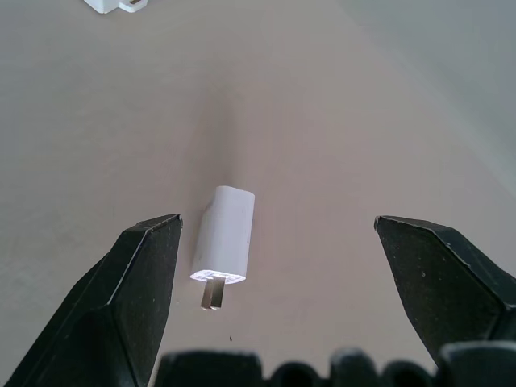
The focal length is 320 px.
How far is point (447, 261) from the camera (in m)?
0.069
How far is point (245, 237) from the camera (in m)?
0.155
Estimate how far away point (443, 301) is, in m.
0.071
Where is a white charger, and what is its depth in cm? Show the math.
Position in the image: (221, 257)
Edges: (211, 309), (235, 188)
Size in the image = sqrt((235 - 211)^2 + (309 - 188)^2) = 123 px
True size ≈ 5.9 cm
Depth = focal length * true size / size in the image = 320 * 5.9 / 123 = 15.3 cm
